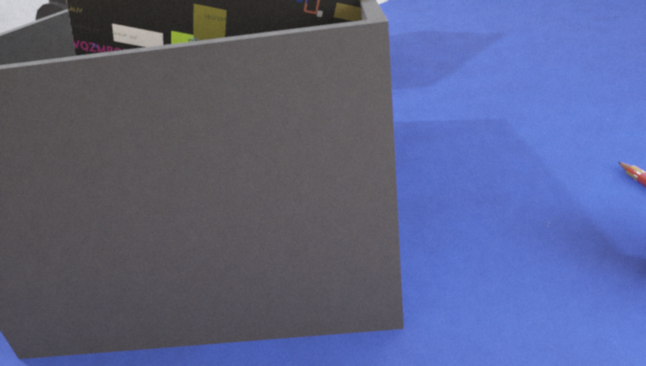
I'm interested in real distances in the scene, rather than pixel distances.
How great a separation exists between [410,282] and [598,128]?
36.9cm

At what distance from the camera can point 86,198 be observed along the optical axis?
0.960 ft

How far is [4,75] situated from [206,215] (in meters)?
0.134

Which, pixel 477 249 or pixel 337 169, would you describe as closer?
pixel 337 169

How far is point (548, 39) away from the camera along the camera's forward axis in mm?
956

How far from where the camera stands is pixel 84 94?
25.9 centimetres

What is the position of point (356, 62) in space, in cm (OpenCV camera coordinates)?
(1.8, -6.4, 24.9)

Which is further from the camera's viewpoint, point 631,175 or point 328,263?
point 631,175

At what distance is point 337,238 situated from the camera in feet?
1.003

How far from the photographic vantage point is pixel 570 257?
0.391 meters

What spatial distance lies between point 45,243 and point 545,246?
0.389m

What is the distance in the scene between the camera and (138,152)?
277 mm

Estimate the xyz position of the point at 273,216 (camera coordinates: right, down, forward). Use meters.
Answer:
(-0.031, 0.021, 0.298)

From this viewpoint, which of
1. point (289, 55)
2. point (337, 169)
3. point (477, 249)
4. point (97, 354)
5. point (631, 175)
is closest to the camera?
point (289, 55)

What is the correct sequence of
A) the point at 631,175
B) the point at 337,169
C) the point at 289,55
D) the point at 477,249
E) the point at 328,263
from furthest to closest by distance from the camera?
the point at 631,175, the point at 477,249, the point at 328,263, the point at 337,169, the point at 289,55

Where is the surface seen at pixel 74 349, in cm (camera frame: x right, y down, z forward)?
(-19.1, 12.8, 36.0)

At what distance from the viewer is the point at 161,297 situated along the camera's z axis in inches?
13.11

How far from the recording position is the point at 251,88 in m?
0.257

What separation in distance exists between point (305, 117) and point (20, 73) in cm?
15.6

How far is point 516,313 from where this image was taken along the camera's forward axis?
34.6cm

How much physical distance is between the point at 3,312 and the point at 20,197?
0.107 meters

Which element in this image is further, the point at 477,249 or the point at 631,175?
the point at 631,175

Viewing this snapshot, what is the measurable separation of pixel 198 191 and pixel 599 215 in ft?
1.198
